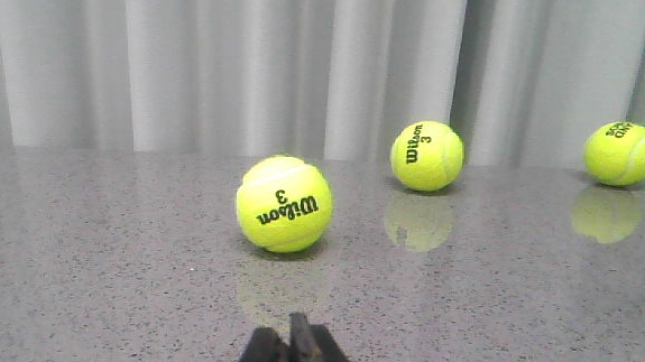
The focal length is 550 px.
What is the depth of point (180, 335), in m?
0.276
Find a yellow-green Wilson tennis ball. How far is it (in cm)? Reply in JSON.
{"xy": [614, 150], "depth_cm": 53.0}
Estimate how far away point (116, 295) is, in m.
0.312
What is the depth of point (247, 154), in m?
0.618
